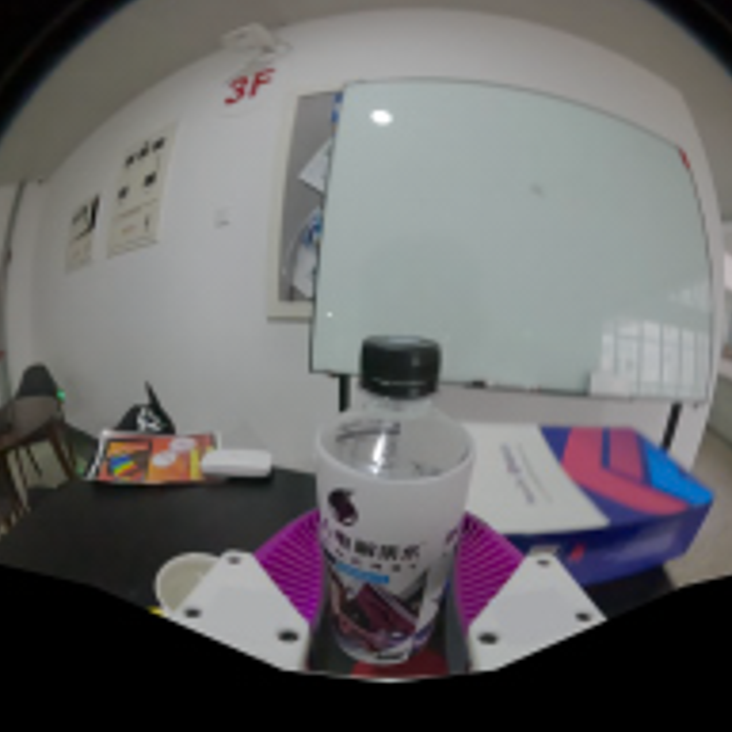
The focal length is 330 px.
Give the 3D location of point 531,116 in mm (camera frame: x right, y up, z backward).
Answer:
(445, 715, -639)

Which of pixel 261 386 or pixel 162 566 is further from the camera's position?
pixel 261 386

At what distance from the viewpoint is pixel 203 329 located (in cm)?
141.1

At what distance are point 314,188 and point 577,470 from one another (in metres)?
1.24

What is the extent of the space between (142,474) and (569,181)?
117.2 cm

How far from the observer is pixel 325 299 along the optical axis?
2.684ft

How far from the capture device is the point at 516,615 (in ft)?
0.21

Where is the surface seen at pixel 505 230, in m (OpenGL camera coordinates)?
(0.328, 0.330, -0.705)

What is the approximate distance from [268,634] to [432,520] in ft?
0.21

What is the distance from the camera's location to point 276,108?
1.12 m

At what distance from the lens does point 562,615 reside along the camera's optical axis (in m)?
0.06

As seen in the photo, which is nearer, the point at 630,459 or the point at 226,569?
the point at 226,569

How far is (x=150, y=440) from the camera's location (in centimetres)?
61.1

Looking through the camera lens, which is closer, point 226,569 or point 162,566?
point 226,569

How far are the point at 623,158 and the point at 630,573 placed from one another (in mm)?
1038

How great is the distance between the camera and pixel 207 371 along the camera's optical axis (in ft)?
4.77

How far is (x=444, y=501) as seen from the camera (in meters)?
0.10

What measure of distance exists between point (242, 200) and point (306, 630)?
1.51m

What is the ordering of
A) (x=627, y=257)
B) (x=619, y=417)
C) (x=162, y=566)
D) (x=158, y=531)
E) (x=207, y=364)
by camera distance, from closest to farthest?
(x=162, y=566) → (x=158, y=531) → (x=627, y=257) → (x=619, y=417) → (x=207, y=364)

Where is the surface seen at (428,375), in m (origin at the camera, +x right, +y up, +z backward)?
(0.020, -0.003, -0.106)

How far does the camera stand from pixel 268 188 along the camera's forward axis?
1.21 meters

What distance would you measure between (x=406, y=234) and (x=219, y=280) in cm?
94.9

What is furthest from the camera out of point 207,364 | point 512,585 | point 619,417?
point 207,364
